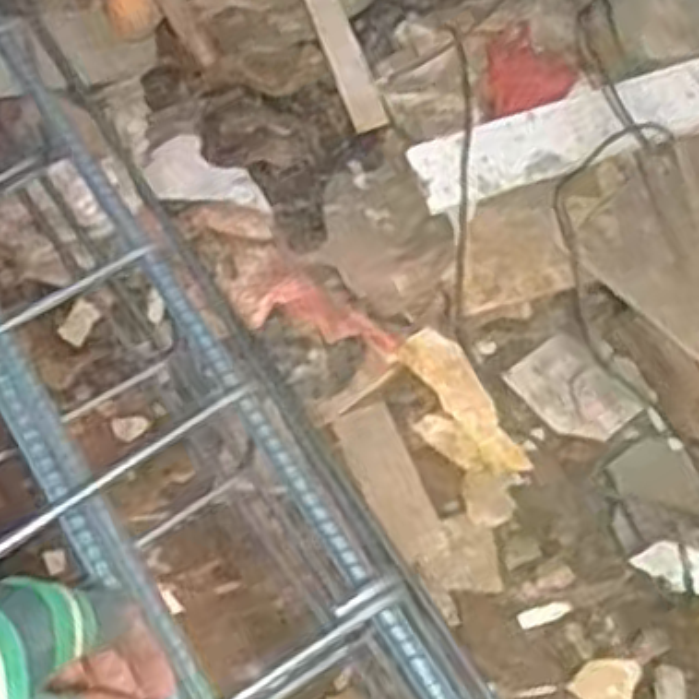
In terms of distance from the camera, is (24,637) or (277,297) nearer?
(24,637)

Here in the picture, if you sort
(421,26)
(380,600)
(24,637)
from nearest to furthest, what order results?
1. (24,637)
2. (380,600)
3. (421,26)

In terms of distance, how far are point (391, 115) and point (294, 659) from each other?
0.707 metres

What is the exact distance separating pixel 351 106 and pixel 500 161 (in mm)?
215

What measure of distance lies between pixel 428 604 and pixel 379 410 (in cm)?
24.2

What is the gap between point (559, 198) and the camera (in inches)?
61.89

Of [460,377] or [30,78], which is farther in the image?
[30,78]

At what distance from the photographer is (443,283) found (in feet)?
5.034

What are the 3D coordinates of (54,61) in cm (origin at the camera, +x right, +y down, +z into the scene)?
(-45.5, -44.2, 176.0)

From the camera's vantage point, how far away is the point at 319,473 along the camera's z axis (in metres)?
1.495

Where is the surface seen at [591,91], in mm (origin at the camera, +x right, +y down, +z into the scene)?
(330, -352, 1597)

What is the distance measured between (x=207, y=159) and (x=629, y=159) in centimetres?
57.0

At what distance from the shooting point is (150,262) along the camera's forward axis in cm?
156.1

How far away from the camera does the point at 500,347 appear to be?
1558 millimetres

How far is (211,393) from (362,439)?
0.665 feet

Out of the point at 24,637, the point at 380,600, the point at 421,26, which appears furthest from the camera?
the point at 421,26

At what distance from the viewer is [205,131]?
1588mm

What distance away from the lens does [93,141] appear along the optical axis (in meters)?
1.652

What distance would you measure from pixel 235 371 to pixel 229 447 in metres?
0.114

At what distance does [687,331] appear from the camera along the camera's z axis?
60.79 inches

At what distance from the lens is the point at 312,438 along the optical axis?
4.908 ft

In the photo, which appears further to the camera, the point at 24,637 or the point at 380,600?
the point at 380,600

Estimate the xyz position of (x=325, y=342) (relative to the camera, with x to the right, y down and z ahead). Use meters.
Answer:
(-0.031, -0.010, 1.508)
